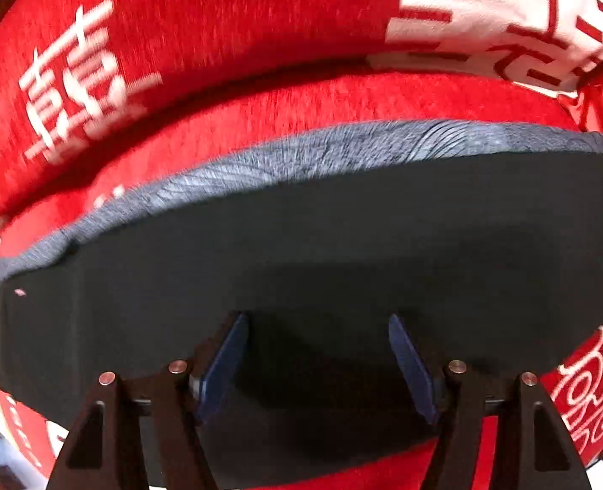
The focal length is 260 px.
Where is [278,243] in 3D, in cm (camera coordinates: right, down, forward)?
(-1.2, -0.1, 14.0)

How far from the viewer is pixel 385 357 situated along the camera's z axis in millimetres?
113

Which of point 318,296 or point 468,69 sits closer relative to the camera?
point 318,296

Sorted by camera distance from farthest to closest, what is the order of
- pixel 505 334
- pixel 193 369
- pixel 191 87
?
1. pixel 191 87
2. pixel 505 334
3. pixel 193 369

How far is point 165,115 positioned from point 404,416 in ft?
0.980

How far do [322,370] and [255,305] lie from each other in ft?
0.154

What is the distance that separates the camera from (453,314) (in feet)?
0.373

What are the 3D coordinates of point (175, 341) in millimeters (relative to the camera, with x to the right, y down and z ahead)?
(-72, 54, 129)

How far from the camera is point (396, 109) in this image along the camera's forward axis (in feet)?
0.570

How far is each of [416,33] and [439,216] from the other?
156 millimetres

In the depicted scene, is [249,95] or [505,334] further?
[249,95]

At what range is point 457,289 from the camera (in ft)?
0.385

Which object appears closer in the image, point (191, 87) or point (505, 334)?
point (505, 334)

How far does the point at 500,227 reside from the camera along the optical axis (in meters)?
0.123

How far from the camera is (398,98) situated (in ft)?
0.585

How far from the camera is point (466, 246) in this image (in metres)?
0.123

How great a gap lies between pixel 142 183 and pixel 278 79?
0.150 meters

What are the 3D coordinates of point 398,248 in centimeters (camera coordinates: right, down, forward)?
(5.0, 0.2, 12.9)

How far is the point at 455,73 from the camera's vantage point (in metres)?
0.188

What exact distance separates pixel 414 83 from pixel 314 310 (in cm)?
20.8

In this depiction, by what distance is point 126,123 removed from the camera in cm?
18.5

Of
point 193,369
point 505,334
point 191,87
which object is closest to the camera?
point 193,369

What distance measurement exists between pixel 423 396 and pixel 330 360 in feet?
0.186
